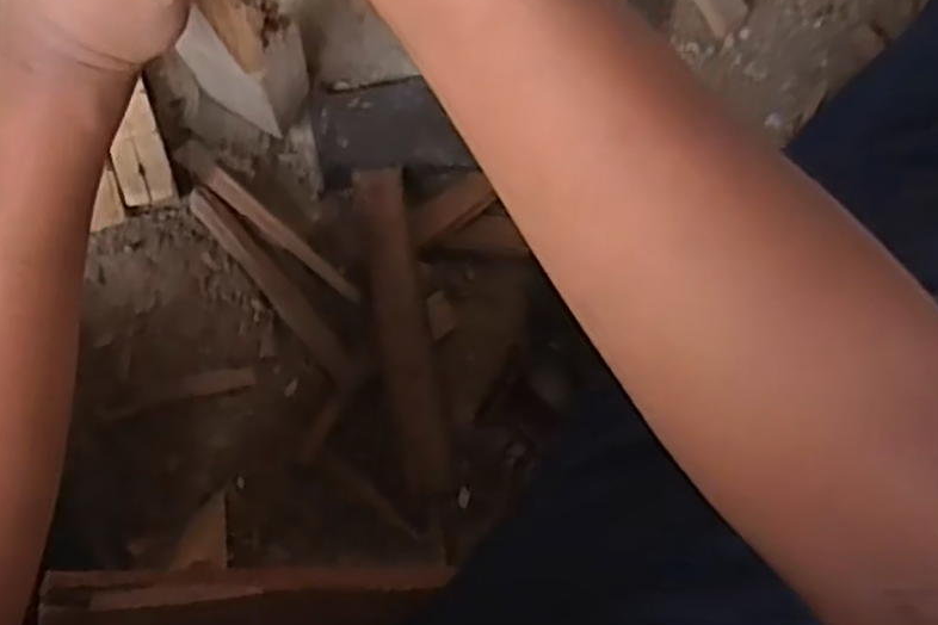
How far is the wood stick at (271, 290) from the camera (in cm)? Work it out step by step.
Opposite edges: (194, 189), (352, 378)
Actual span ≈ 15.7 cm
Span in pixels = √((352 − 194)² + (378 − 189)²) = 246 px
Focal length ≈ 890 px
Depth = focal length × actual span / span in pixels = 890 × 15.7 / 246 = 56.8 cm
